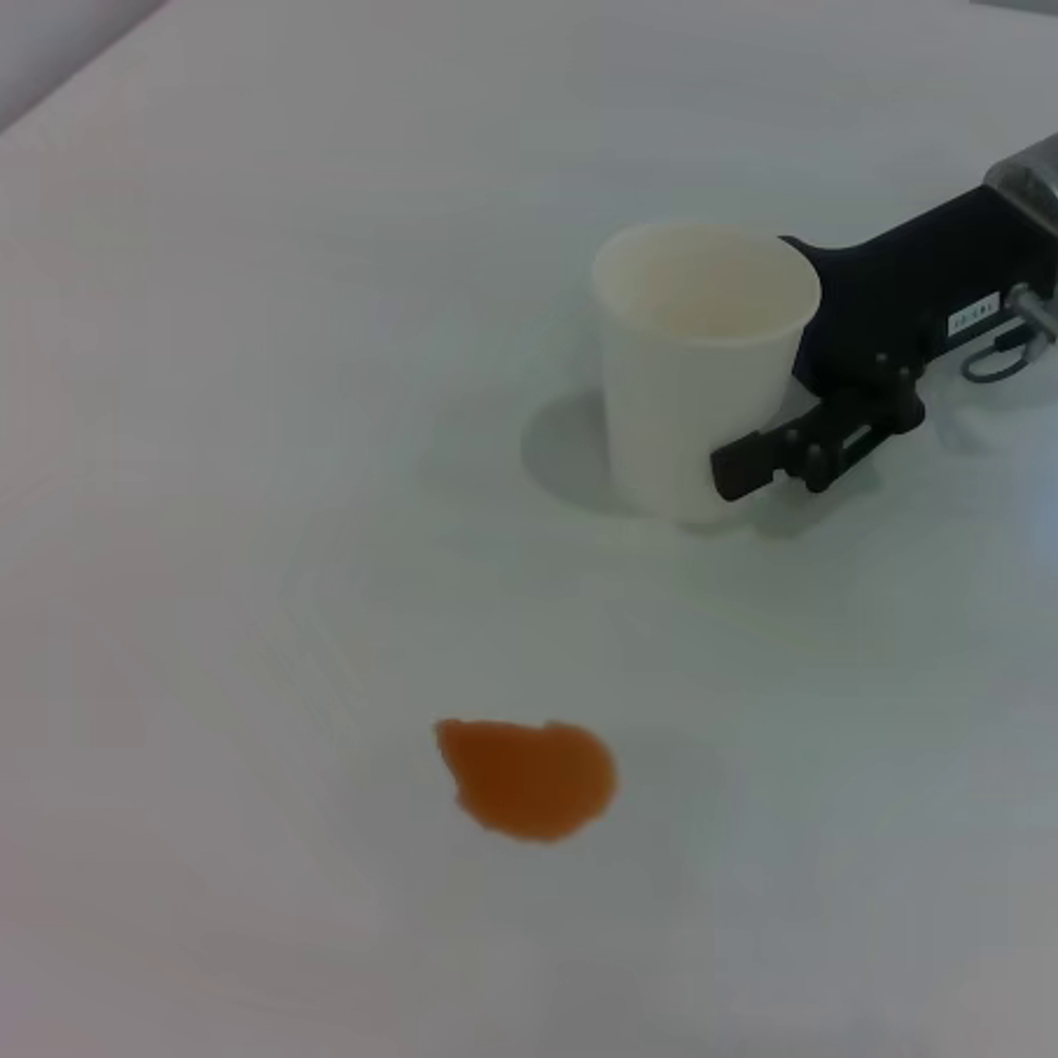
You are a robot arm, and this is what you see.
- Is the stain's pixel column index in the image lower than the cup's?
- Yes.
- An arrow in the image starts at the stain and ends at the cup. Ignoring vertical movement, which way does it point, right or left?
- Right.
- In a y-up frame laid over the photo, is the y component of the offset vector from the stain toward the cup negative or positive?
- Positive.
